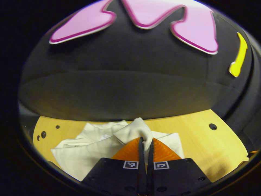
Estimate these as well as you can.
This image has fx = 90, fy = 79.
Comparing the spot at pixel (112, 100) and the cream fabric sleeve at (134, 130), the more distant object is the spot at pixel (112, 100).
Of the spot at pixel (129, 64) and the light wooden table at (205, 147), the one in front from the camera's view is the spot at pixel (129, 64).
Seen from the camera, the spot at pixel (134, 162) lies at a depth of 2.4 inches.
